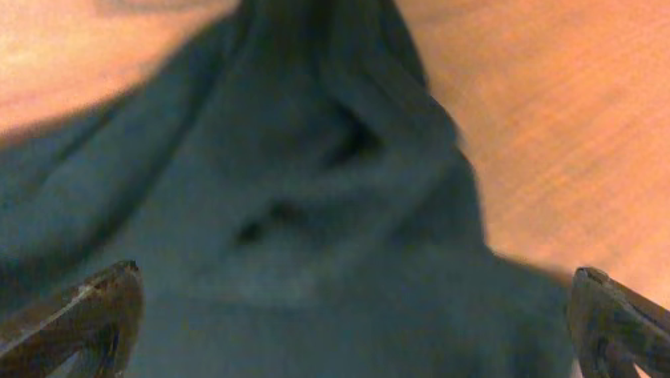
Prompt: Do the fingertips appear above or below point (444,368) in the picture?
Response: above

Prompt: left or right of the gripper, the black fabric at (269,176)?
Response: left

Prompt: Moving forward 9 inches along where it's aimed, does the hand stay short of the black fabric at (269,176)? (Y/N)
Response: N

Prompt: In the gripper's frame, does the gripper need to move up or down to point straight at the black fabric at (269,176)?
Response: down

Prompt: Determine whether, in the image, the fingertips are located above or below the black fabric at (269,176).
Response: below

